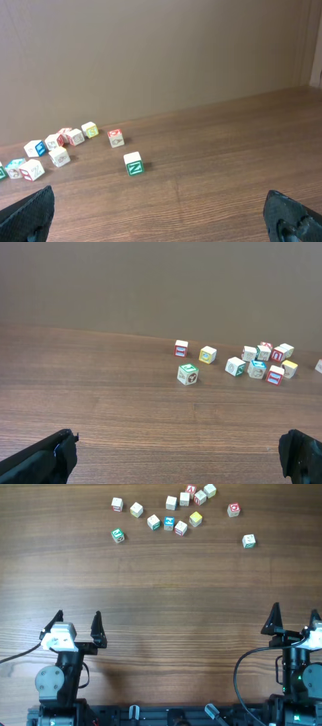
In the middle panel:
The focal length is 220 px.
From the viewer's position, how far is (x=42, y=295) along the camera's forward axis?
0.581 m

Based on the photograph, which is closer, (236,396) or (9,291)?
(236,396)

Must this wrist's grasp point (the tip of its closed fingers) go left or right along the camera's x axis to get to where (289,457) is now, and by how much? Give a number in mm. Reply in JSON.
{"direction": "right", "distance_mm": 46}

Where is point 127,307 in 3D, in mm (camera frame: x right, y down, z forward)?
(-89, -148, 593)

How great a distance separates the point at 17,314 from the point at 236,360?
0.576 meters

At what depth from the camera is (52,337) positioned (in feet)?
1.837

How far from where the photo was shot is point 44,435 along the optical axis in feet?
0.998

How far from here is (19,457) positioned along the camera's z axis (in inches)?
2.79

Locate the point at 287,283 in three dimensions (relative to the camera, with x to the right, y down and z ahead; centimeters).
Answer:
(33.7, -21.1, 54.8)

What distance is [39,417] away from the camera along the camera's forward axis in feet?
1.085

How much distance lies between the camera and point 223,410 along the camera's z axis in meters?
0.374

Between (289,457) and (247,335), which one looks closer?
(289,457)

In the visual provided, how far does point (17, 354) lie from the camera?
0.476 m

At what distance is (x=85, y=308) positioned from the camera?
0.595 m

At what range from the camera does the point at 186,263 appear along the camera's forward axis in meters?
0.531

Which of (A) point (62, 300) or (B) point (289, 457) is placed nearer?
(B) point (289, 457)

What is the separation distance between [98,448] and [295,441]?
261 millimetres

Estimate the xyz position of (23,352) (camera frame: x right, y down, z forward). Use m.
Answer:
(-0.289, -0.022, 0.486)

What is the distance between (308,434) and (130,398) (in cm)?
30.7

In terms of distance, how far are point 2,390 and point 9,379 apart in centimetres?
3.1

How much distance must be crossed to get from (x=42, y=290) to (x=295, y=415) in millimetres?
644

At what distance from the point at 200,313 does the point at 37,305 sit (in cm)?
42.9

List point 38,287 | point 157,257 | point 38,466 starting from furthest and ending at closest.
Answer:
point 38,287 → point 157,257 → point 38,466

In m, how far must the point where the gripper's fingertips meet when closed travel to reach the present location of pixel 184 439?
0.234

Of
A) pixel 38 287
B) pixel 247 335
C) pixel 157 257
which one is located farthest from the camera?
pixel 247 335

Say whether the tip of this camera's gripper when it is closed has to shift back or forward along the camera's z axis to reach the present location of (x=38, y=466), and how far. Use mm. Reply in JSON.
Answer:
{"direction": "back", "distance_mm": 18}

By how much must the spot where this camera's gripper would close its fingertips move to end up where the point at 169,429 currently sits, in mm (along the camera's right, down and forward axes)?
(6, 66, 234)
